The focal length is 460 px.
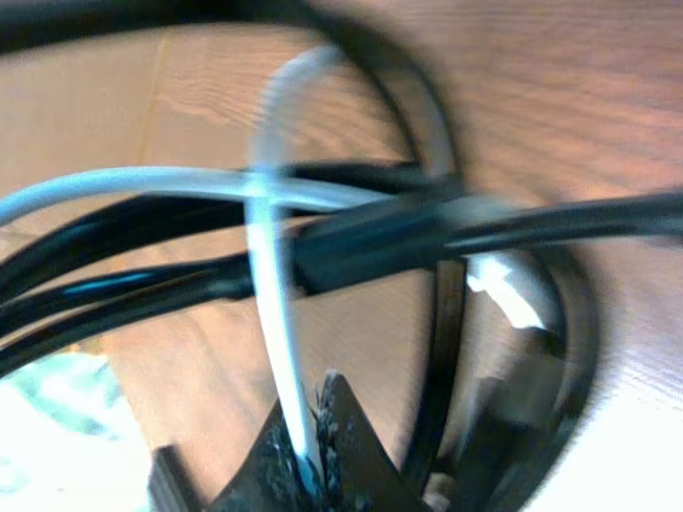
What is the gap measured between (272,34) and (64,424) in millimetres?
813

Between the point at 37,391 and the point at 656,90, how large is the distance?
3.144ft

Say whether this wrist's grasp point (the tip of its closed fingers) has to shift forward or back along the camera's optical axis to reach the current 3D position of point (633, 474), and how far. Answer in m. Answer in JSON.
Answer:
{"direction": "forward", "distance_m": 0.111}

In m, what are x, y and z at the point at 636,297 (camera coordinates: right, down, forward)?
(0.128, 0.018, 0.212)

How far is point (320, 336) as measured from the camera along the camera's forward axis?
365 mm

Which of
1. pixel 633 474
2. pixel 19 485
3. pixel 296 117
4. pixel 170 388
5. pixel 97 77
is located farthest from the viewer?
pixel 19 485

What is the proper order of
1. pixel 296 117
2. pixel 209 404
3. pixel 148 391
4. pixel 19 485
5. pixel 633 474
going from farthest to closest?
pixel 19 485, pixel 148 391, pixel 209 404, pixel 296 117, pixel 633 474

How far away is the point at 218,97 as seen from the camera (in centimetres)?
54.7

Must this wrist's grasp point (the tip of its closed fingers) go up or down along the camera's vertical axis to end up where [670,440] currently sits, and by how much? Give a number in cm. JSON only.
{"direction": "down", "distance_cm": 4.1}

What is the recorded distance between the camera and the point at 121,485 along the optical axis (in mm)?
968

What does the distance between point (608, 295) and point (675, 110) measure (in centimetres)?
8.4

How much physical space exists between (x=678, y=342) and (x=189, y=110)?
582 mm

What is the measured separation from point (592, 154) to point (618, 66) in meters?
0.042

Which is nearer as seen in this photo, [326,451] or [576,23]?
[326,451]

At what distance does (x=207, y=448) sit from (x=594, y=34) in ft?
1.581

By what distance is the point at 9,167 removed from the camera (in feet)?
2.086

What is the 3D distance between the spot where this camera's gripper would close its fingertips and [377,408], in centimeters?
23.2

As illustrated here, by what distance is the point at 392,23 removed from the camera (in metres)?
0.342

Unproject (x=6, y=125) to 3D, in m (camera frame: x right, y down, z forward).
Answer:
(-0.479, -0.186, 0.616)

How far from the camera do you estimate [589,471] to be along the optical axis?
0.715 feet

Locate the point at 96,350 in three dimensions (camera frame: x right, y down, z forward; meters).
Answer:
(-0.462, 0.178, 0.830)

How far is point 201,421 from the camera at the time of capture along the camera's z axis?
0.497 meters

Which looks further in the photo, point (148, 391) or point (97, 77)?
point (97, 77)

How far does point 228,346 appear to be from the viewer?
471mm

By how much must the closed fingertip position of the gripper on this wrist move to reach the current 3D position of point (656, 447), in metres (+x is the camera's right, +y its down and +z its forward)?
(0.138, 0.045, 0.107)

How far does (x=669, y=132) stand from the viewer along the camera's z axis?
0.210m
